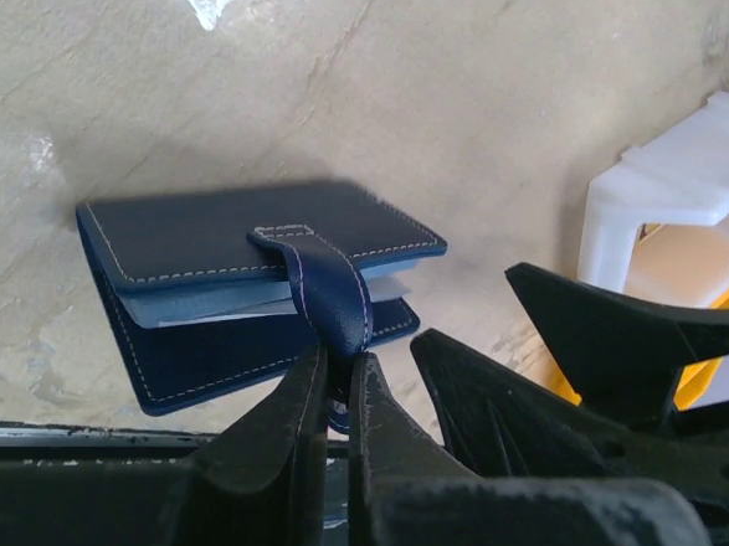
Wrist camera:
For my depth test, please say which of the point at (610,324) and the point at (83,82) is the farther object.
point at (610,324)
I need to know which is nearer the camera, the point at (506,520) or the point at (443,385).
point at (506,520)
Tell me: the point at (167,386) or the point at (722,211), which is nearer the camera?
point at (167,386)
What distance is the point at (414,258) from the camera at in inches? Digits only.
7.1
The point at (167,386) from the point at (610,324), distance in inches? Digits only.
7.9
